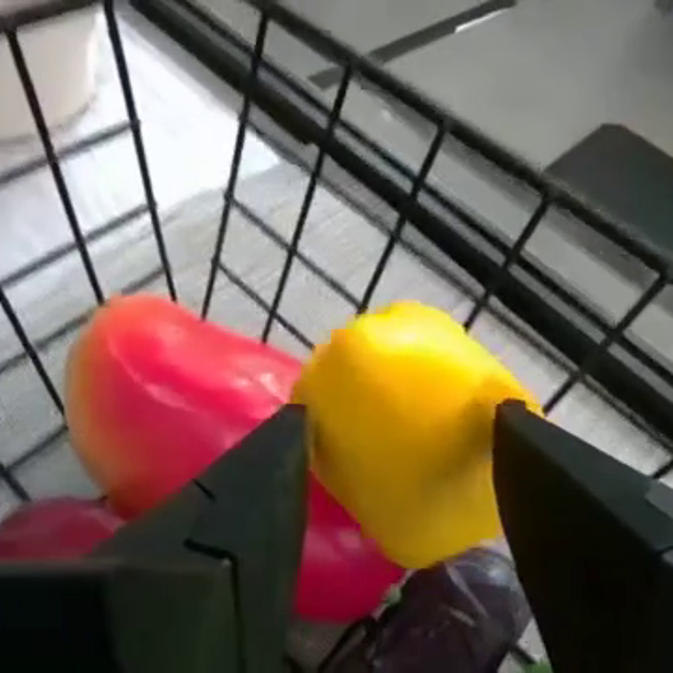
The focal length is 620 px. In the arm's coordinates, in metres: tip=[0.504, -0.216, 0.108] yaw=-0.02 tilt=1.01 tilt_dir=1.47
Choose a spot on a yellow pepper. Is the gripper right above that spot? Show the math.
Yellow pepper: at (399, 449)
Going straight down, the gripper lands at: (417, 439)
Gap right in the picture ≈ -0.003 m
Gap up in the picture ≈ -0.002 m
Picture right, in the arm's axes = (cos(yaw), sin(yaw)) = (cos(-0.02), sin(-0.02)) = (1.000, -0.020)
Picture up, in the arm's axes = (-sin(yaw), cos(yaw)) = (0.020, 1.000)
Move = gap right × picture right + gap up × picture up = -0.003 × (1.000, -0.020) + (-0.002) × (0.020, 1.000) = (-0.003, -0.002) m
Target = tip + move = (0.504, -0.216) + (-0.003, -0.002) = (0.501, -0.218) m
Distance to move = √((-0.003)² + (-0.002)²) = 0.004 m
Lined up (within 0.02 m)? 0.004 < 0.02, so yes
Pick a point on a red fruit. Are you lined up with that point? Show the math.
Red fruit: at (167, 412)
Going straight down, the gripper lands at: (417, 439)
Gap right in the picture ≈ -0.051 m
Gap up in the picture ≈ 0.022 m
Picture right, in the arm's axes = (cos(yaw), sin(yaw)) = (cos(-0.02), sin(-0.02)) = (1.000, -0.020)
Picture up, in the arm's axes = (-sin(yaw), cos(yaw)) = (0.020, 1.000)
Move = gap right × picture right + gap up × picture up = -0.051 × (1.000, -0.020) + 0.022 × (0.020, 1.000) = (-0.051, 0.023) m
Target = tip + move = (0.504, -0.216) + (-0.051, 0.023) = (0.453, -0.193) m
Distance to move = √((-0.051)² + 0.023²) = 0.056 m
Lined up (within 0.02 m)? 0.056 ≥ 0.02, so no
